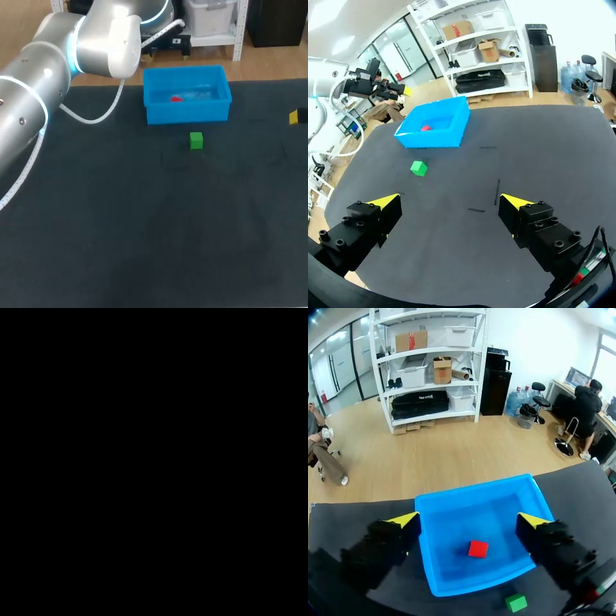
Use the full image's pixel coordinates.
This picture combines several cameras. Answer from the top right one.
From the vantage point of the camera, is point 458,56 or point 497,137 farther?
point 458,56

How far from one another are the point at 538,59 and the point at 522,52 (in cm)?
27.0

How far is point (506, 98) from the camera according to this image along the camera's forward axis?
1.70 metres

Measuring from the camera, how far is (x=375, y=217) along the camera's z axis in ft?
0.21

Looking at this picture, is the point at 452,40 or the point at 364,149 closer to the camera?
the point at 364,149

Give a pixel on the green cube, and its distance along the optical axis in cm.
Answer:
(418, 168), 34.7 cm

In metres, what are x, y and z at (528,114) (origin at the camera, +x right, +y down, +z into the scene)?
(0.208, -0.120, 0.374)

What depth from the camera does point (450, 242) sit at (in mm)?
229

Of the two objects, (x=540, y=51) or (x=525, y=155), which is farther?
(x=540, y=51)

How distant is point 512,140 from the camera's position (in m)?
0.34

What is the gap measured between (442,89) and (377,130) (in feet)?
7.39

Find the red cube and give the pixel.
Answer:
[426, 127]

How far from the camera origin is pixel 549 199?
21.4cm

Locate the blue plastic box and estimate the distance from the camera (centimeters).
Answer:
[443, 137], 36.2 centimeters

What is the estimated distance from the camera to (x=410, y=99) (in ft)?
9.77

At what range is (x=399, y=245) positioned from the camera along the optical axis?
245 mm

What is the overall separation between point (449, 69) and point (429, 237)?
1937 mm

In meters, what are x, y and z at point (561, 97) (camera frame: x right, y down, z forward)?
(1.360, -0.749, 1.360)

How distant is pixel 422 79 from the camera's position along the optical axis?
344.2cm

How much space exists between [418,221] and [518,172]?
0.25m
